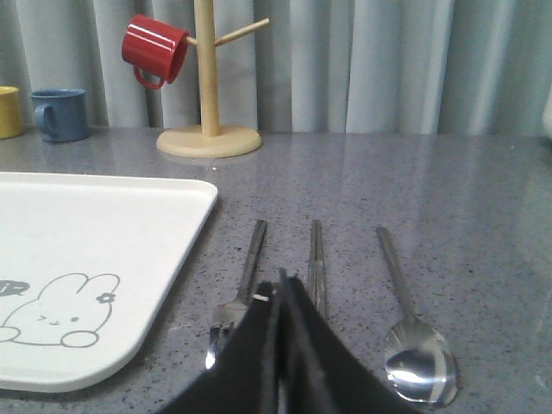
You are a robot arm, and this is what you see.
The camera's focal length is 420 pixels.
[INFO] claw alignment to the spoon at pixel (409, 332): Right 0.075 meters / down 0.090 meters.
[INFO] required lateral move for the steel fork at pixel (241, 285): Left.
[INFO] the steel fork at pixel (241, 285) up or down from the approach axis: Down.
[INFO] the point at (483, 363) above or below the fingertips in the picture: Below.
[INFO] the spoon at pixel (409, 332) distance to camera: 0.249 meters.
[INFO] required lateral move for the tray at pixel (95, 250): Left.
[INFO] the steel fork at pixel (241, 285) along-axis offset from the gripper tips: 0.146 meters.
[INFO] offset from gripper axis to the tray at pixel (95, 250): Left 0.143 meters / down 0.084 meters.
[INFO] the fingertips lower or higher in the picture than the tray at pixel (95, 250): Lower.
